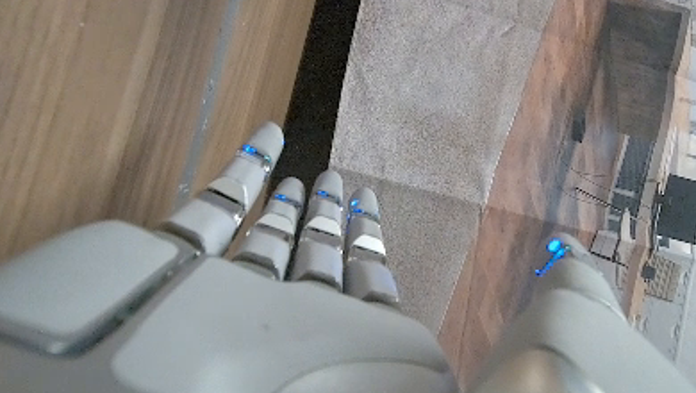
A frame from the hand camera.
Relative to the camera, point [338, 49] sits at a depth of 49.9 centimetres.
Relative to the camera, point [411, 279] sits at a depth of 46.6 centimetres.
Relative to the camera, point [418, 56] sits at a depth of 47.7 centimetres.
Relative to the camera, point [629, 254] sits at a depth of 46.5 centimetres.
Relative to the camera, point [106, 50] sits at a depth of 16.1 centimetres.
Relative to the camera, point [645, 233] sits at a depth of 46.7 centimetres.
